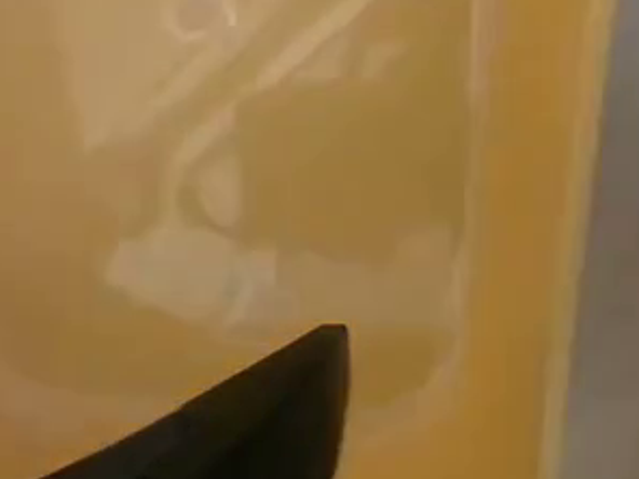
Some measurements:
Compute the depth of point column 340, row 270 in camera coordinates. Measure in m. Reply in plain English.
The distance from the camera to point column 340, row 270 is 0.148 m.
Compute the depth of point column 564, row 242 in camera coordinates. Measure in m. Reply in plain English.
The distance from the camera to point column 564, row 242 is 0.137 m.
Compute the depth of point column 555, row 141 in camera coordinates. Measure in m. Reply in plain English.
The distance from the camera to point column 555, row 141 is 0.131 m.
